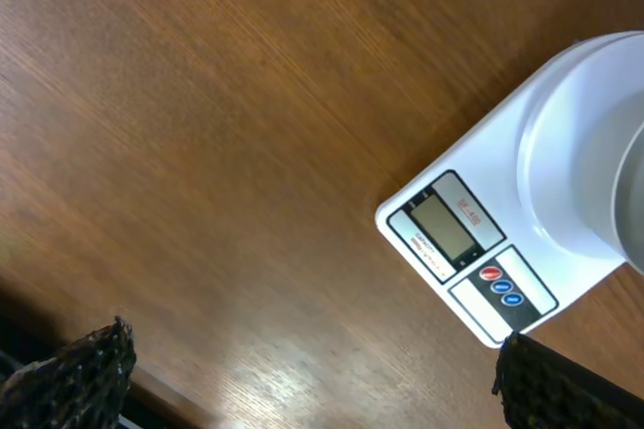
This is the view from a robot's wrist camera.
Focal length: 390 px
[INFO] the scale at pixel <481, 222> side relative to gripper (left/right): Right
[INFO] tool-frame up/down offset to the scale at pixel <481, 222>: Down: 0.050 m
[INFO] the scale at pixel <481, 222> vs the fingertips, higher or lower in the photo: Higher
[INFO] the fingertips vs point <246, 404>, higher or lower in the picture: Higher
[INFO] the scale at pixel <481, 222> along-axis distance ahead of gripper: 0.165 m
